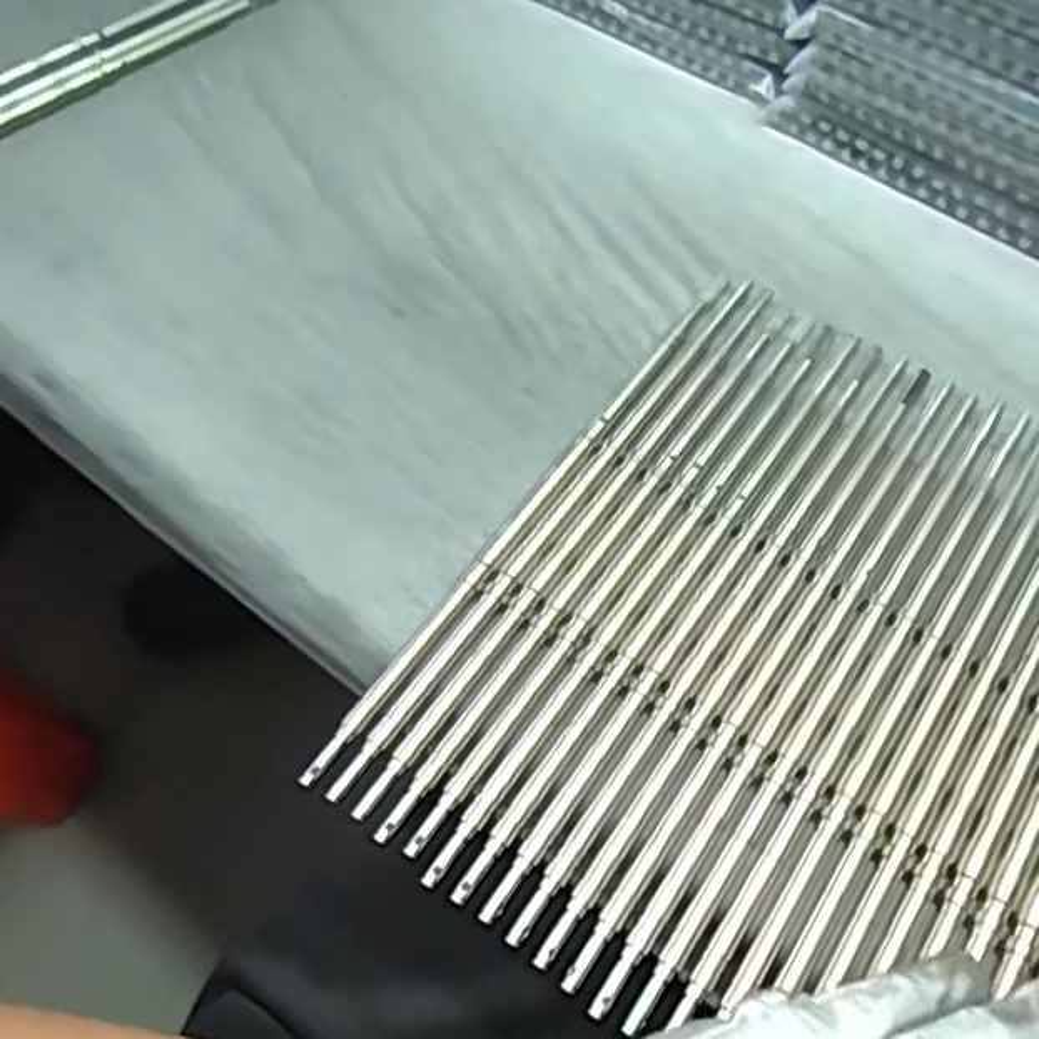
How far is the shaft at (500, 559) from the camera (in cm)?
38.1
